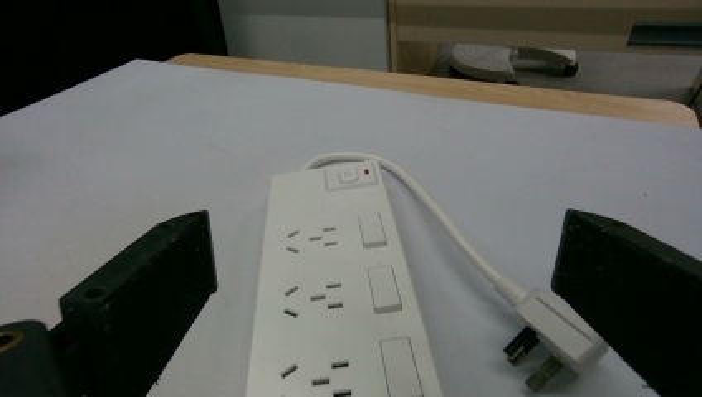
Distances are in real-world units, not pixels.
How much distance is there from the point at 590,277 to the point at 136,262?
0.097 m

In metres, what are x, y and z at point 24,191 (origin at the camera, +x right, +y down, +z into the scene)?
(-0.320, -0.007, 0.351)

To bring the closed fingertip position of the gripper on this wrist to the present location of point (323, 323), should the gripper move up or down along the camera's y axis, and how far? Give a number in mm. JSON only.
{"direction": "down", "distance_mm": 56}

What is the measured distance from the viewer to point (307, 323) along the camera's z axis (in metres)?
0.180

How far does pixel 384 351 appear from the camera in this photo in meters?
0.163

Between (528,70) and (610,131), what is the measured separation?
72.15 inches

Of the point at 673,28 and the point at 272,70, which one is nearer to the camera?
the point at 272,70

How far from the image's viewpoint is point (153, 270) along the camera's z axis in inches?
2.68

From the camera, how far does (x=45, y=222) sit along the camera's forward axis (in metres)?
0.308

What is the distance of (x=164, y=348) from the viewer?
2.76 inches

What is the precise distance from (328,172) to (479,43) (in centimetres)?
136.7

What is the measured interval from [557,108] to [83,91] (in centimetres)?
66.9

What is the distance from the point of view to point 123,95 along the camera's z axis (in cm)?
52.6

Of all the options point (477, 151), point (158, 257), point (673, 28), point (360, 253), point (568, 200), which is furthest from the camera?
point (673, 28)

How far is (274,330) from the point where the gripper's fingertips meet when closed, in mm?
101

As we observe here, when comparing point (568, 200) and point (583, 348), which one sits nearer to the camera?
point (583, 348)

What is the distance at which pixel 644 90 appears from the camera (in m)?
1.608

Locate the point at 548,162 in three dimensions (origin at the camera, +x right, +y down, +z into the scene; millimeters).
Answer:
(165, -29, 298)

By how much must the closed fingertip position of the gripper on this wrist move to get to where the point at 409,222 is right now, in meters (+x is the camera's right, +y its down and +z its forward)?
(0.034, 0.011, 0.150)

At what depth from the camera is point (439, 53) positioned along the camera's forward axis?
1.978m

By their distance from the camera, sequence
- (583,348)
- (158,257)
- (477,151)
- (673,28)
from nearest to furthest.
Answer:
(158,257)
(583,348)
(477,151)
(673,28)

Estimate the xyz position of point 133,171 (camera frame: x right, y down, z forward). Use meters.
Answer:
(-0.217, -0.027, 0.358)

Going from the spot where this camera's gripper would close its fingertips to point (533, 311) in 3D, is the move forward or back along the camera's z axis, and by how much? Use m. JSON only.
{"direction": "forward", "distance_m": 0.050}

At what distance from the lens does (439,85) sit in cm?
48.1

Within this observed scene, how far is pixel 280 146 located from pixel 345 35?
4.527 ft

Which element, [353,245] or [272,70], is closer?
[353,245]

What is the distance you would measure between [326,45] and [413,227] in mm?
1566
